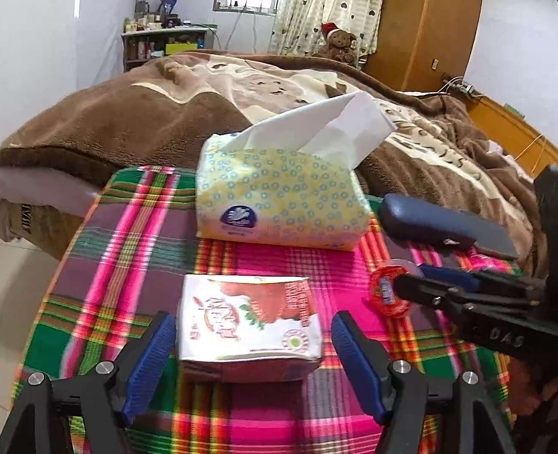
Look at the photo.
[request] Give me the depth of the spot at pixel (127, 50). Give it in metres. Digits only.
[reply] 1.446
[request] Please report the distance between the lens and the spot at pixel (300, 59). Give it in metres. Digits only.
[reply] 1.173
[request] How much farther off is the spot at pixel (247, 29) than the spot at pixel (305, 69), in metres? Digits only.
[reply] 0.638
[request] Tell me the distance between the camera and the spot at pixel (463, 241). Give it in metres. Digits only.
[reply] 0.254
